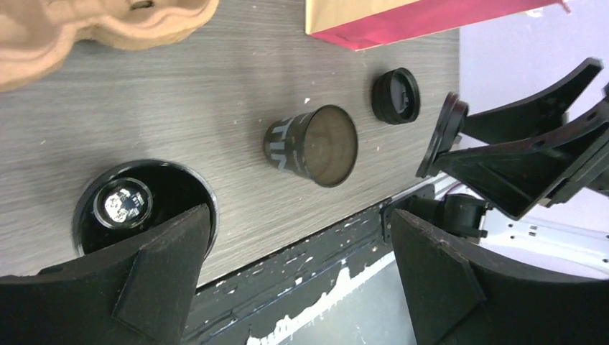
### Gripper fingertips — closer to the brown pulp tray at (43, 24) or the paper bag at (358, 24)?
the brown pulp tray

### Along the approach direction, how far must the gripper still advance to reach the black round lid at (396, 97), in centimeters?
~35.1 centimetres

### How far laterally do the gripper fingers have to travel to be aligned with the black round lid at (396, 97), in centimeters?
right by 15.8 centimetres

